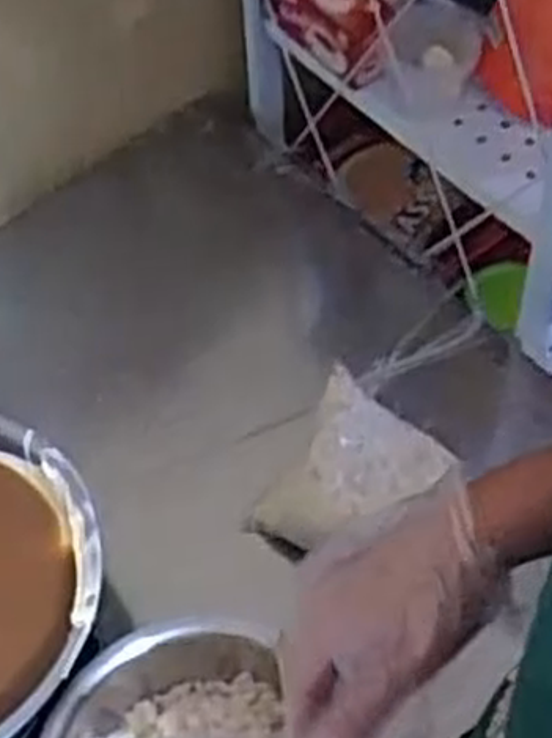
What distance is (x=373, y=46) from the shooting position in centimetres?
93.0

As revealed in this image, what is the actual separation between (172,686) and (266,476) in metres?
0.205

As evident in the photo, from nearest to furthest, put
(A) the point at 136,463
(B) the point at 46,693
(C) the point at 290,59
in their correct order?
(B) the point at 46,693 → (A) the point at 136,463 → (C) the point at 290,59

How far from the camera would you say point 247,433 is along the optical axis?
36.81 inches

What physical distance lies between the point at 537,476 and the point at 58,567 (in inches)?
14.37

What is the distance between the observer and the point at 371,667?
54.2 centimetres

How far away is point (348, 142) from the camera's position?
1.167 m

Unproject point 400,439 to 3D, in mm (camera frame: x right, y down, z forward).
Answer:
(86, 49, 845)

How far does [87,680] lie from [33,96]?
54.2cm

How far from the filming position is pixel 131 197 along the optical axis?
1.066 m

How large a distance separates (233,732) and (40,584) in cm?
16.0

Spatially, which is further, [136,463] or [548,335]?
[548,335]

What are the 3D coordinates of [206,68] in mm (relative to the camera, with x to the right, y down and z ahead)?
(-66, -285, 1151)

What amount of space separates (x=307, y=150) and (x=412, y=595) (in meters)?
0.694

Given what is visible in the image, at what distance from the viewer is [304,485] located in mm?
821

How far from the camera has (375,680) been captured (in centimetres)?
54.1

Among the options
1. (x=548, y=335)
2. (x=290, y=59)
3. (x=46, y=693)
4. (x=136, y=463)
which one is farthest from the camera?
(x=548, y=335)

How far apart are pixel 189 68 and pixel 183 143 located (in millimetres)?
99

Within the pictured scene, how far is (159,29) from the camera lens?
109.8 centimetres

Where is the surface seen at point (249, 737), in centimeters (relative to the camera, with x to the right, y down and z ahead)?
(-1.6, 22.1, 73.0)

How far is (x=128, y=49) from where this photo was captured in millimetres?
1087

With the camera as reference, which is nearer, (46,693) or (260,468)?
(46,693)
